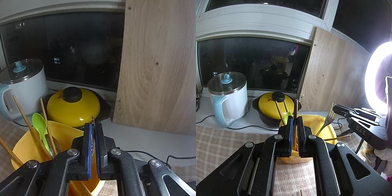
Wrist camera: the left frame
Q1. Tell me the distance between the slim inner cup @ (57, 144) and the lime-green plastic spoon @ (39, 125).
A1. about 5.4 centimeters

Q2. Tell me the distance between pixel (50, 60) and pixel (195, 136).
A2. about 62.5 centimeters

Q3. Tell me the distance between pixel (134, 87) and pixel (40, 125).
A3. about 23.9 centimeters

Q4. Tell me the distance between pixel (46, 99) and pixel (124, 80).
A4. about 22.7 centimeters

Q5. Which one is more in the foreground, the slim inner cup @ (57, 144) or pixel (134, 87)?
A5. the slim inner cup @ (57, 144)

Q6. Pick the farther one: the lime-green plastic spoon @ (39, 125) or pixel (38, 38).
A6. pixel (38, 38)

